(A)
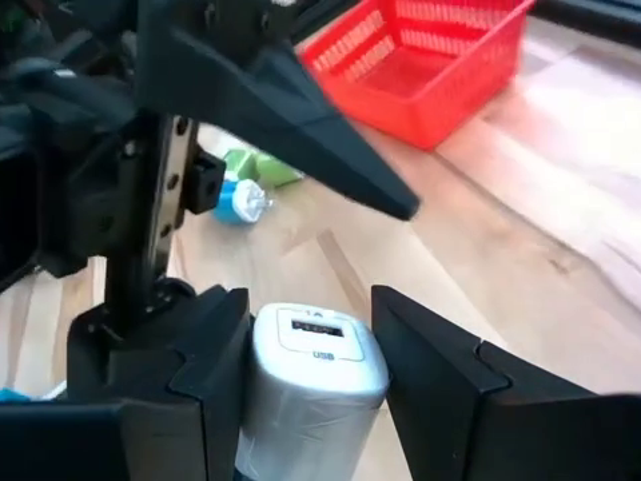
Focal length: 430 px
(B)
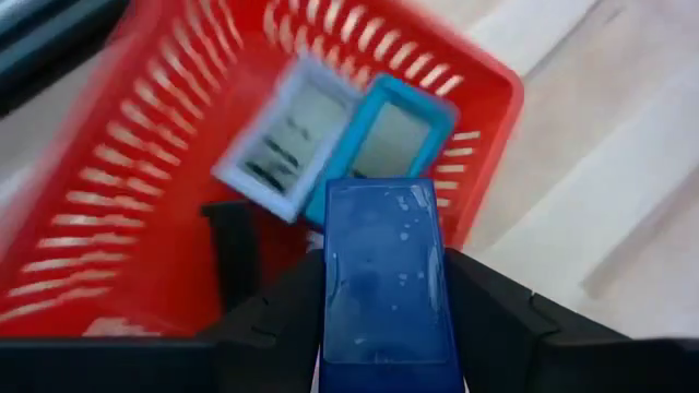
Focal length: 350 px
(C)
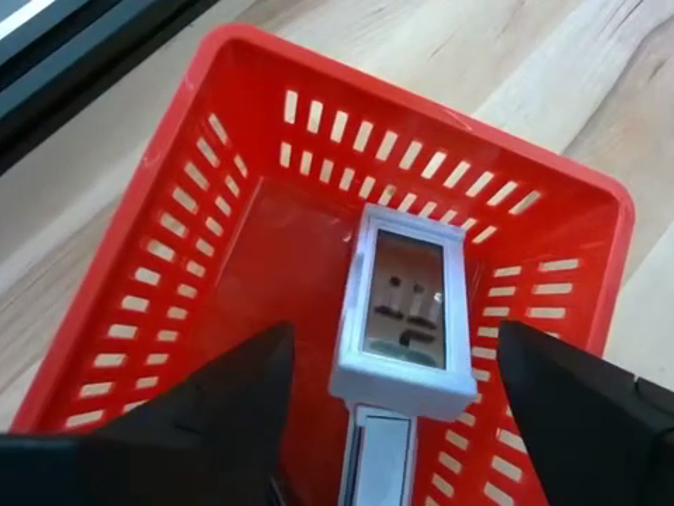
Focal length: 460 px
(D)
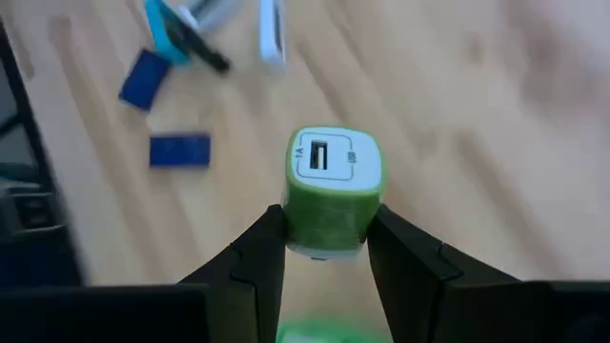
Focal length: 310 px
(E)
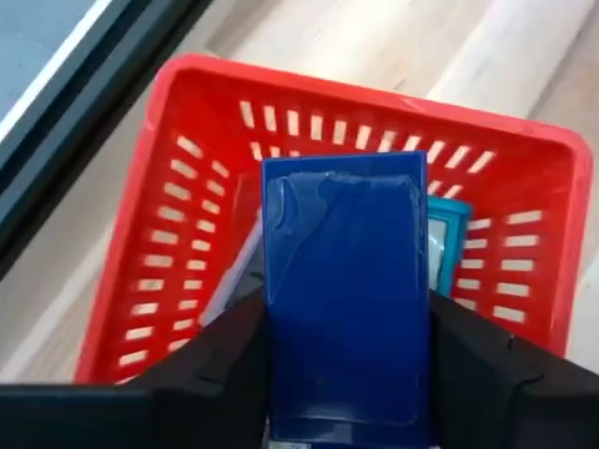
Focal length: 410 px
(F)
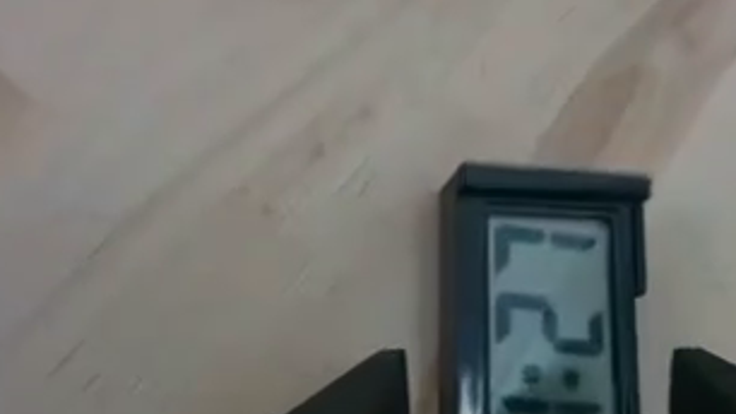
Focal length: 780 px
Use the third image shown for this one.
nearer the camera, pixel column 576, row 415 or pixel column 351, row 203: Pixel column 576, row 415
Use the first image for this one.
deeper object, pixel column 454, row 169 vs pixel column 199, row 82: Pixel column 454, row 169
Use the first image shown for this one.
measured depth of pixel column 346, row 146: 11.0 centimetres
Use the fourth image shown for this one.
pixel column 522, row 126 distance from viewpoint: 24.3 centimetres
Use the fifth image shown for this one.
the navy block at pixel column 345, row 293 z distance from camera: 8.2 centimetres
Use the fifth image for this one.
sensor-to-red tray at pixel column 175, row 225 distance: 12.2 centimetres
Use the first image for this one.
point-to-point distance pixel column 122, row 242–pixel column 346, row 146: 8.8 centimetres
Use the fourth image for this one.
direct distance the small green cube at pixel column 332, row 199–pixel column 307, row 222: 1.3 centimetres
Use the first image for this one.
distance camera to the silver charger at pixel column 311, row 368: 8.6 centimetres
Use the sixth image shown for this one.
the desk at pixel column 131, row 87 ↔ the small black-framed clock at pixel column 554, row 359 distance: 8.4 centimetres
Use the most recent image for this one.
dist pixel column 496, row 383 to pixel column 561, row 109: 5.6 centimetres
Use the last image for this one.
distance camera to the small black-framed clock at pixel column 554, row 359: 12.6 centimetres
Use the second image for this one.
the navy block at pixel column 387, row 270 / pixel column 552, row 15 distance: 17.5 centimetres
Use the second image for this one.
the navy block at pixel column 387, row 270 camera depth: 9.5 centimetres
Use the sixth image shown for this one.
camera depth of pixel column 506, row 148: 14.4 centimetres
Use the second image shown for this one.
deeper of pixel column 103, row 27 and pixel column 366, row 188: Pixel column 103, row 27
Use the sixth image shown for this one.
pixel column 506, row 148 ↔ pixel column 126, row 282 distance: 7.0 centimetres
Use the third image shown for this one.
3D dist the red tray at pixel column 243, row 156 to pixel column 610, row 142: 14.4 centimetres
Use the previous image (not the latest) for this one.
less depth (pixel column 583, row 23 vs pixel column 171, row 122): Pixel column 171, row 122
